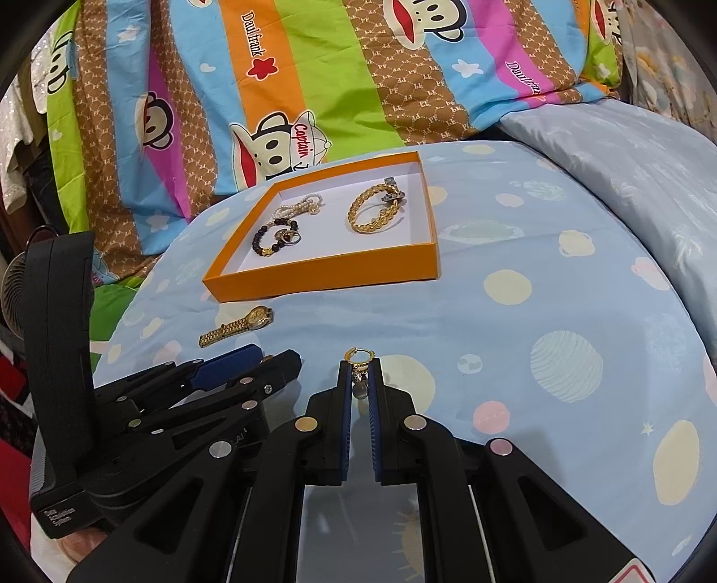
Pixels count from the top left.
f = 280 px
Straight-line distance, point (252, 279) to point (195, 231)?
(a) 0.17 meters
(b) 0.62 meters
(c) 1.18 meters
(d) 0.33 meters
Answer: d
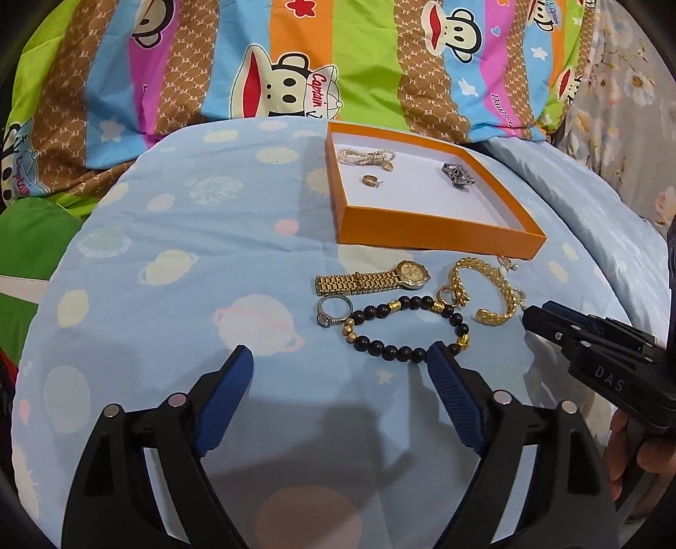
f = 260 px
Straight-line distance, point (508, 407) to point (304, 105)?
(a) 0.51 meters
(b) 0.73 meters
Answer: a
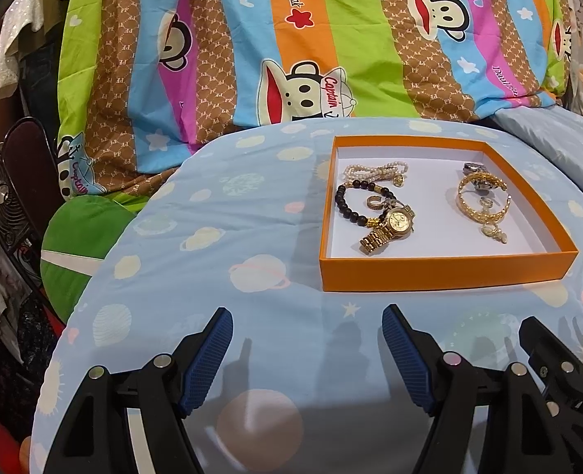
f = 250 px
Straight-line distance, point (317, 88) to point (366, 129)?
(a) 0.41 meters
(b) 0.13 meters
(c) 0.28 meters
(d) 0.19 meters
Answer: d
